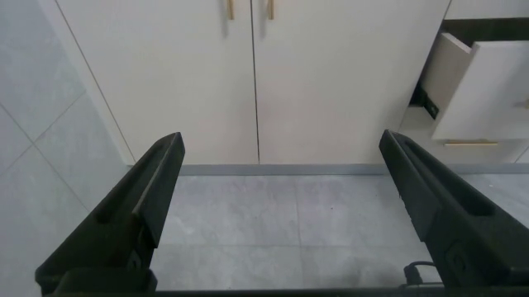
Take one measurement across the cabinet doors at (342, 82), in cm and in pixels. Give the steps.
True size ≈ 41.2 cm
Endpoints: (255, 82), (415, 82)
Apparent size = 415 - 255 = 160 px
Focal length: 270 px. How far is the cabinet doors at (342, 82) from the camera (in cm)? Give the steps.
Depth = focal length · true size / apparent size = 270 · 41.2 / 160 = 69.5 cm
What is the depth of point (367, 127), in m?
0.807
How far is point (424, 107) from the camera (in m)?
0.745
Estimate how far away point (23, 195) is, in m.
0.542
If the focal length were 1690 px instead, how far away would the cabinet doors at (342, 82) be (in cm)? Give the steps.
Depth = focal length · true size / apparent size = 1690 · 41.2 / 160 = 435.2 cm
